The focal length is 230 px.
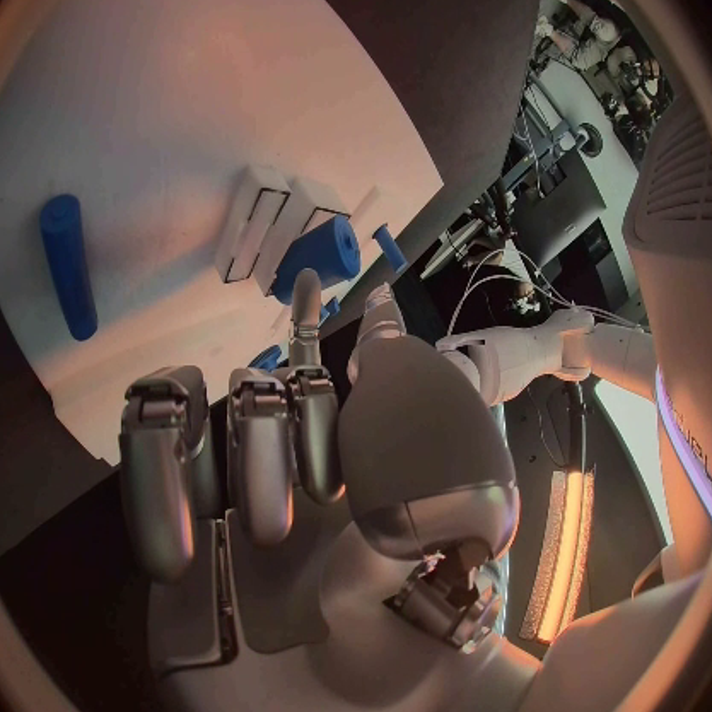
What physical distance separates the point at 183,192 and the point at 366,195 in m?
0.142

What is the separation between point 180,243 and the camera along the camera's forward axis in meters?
0.084

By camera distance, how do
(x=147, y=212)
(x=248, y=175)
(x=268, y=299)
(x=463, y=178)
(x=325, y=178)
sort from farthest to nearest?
1. (x=463, y=178)
2. (x=268, y=299)
3. (x=325, y=178)
4. (x=248, y=175)
5. (x=147, y=212)

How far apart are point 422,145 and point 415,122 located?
0.102ft

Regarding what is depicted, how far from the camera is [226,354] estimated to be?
227 millimetres

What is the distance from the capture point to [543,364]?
352 millimetres

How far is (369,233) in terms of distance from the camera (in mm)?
224

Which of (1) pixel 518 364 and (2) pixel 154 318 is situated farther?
(1) pixel 518 364

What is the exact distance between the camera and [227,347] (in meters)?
0.217

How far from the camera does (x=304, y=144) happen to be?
9.3 centimetres

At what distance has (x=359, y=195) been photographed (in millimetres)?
166

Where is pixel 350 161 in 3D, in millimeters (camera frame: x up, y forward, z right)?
(99, 126, -2)

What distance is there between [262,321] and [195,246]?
13.9 centimetres

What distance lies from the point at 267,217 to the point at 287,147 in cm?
3.0

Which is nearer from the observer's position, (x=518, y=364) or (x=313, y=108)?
(x=313, y=108)

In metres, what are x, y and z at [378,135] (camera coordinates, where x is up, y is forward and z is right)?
(0.112, 0.120, 0.016)

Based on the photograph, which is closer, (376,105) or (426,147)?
(376,105)

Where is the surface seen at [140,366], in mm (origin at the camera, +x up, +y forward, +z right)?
(-8, 121, -154)

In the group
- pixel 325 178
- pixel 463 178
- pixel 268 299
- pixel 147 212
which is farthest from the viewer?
pixel 463 178

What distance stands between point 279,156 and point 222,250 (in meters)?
0.050

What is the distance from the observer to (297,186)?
106mm

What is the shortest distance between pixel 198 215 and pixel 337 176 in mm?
88

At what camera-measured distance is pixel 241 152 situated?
7.4 cm
